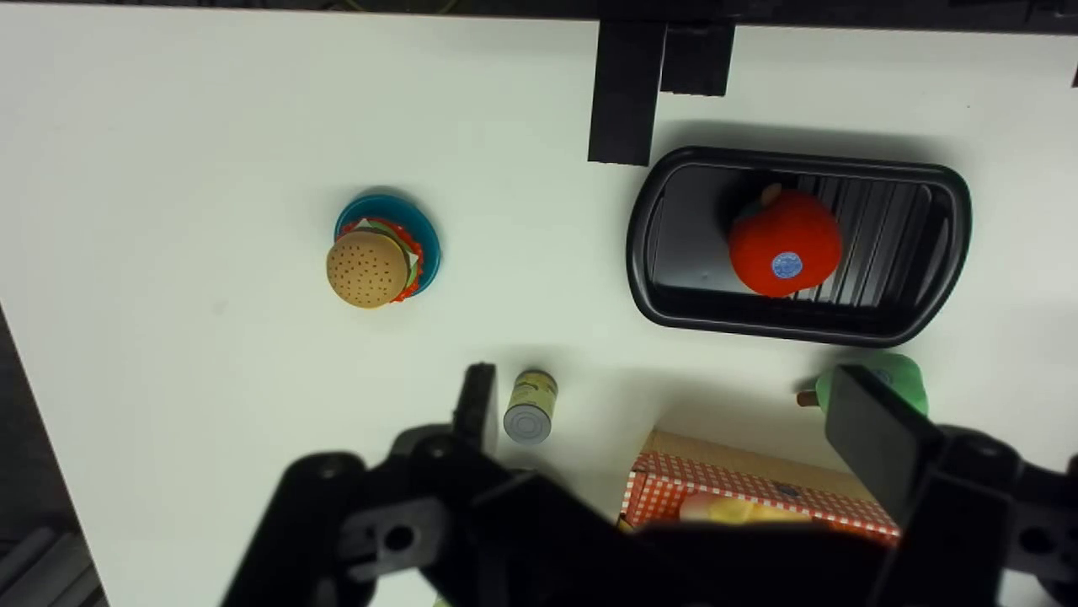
Prompt: Placing a thin print of this photo face up on a lightbox and looking down, which side would the red plush appear on: left or right?
Response: Right

Prompt: Of the red plush or the toy burger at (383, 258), which one would someone be wrong to call the one on the left in this photo?
Response: The red plush

